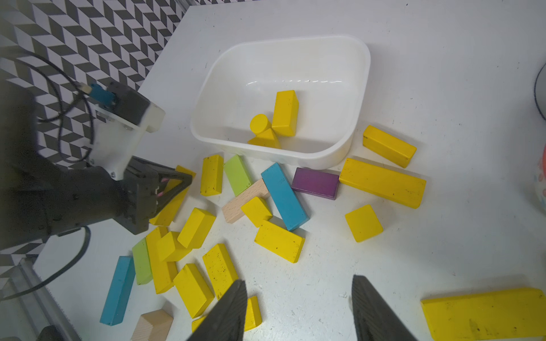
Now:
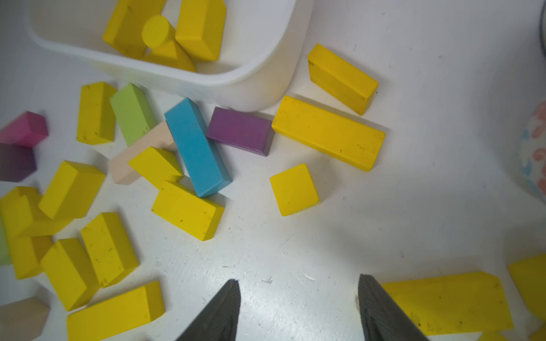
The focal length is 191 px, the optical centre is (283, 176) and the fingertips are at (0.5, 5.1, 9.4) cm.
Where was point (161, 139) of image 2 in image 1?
[259, 191]
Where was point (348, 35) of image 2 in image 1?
[387, 114]
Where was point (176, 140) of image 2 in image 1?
[270, 191]
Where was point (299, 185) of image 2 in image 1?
[367, 220]
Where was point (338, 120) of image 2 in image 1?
[388, 172]
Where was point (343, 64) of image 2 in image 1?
[388, 136]
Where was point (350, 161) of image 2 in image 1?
[401, 202]
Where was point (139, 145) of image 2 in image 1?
[244, 195]
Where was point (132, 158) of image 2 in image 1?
[242, 204]
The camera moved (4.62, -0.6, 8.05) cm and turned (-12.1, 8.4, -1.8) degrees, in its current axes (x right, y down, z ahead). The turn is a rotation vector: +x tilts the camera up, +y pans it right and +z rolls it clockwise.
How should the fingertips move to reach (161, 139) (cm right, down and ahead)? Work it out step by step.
Match in image 1: (259, 191)
Lens distortion: small
With the camera's turn undone = (259, 191) rotated by (12.1, -8.4, 1.8) degrees = (230, 149)
Parallax in x = 230 - 161 = 69 px
Pixels from centre = 230 - 283 = -53 px
Depth = (focal length · move right - pixels from centre · move ahead) / parallax = (191 · 4.62 - (-53) · 8.05) / 69 = (882.42 - (-426.65)) / 69 = 1309.07 / 69 = 19.0 cm
Right of the camera ≈ -12.2 cm
Down from the camera ≈ -3.4 cm
From the fingertips = (right, down, depth) - fingertips = (-12.2, -3.4, 19.0) - (0.5, 5.1, 9.4) = (-12.7, -8.5, 9.6) cm
If I closed now, would that point be between the fingertips? no
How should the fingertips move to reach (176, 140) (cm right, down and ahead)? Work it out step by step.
Match in image 1: (270, 191)
Lens distortion: small
With the camera's turn undone = (270, 191) rotated by (12.1, -8.4, 1.8) degrees = (241, 149)
Parallax in x = 241 - 176 = 65 px
Pixels from centre = 241 - 283 = -42 px
Depth = (focal length · move right - pixels from centre · move ahead) / parallax = (191 · 4.62 - (-42) · 8.05) / 65 = (882.42 - (-338.1)) / 65 = 1220.52 / 65 = 18.8 cm
Right of the camera ≈ -10.6 cm
Down from the camera ≈ -3.3 cm
From the fingertips = (right, down, depth) - fingertips = (-10.6, -3.3, 18.8) - (0.5, 5.1, 9.4) = (-11.1, -8.4, 9.4) cm
If I closed now, would that point be between the fingertips? no
